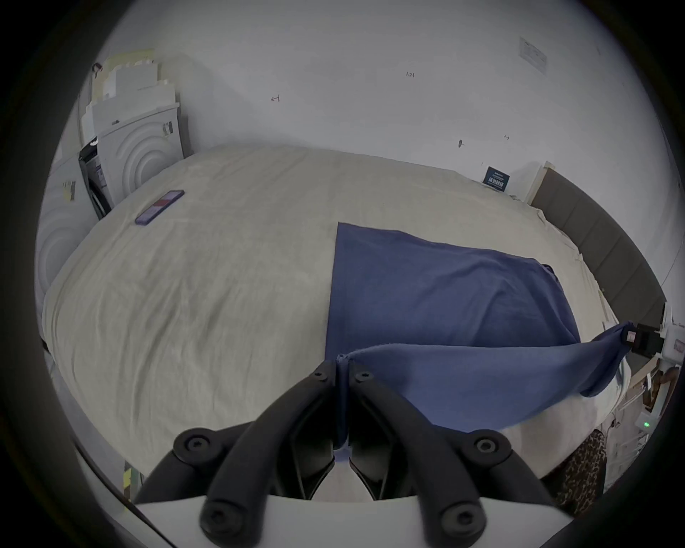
Okay, the point at (180,369) versus the point at (461,213): which one's closer to the camera?
Answer: The point at (180,369)
Would the point at (307,271) be farther from the viewpoint than the point at (401,333)? Reply YES or NO.
Answer: YES
I'd like to know the distance between the point at (461,213) and the point at (180,369). Answer in inches.
Answer: 27.8 in
the point at (187,372) further than 4.1 in from cam
Reply YES or NO.
Answer: YES
